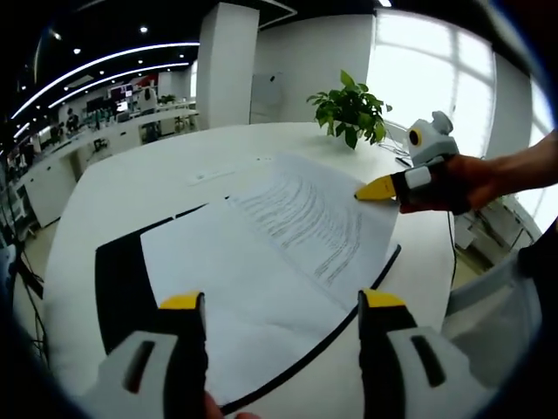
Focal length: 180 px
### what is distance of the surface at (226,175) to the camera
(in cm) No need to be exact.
about 46 cm

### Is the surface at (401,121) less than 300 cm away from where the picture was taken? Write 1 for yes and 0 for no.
1

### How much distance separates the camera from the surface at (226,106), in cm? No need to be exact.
about 244 cm

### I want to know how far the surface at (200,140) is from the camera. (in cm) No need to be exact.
about 73 cm

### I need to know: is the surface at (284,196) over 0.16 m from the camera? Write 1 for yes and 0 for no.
1

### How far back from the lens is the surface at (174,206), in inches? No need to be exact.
about 13 in

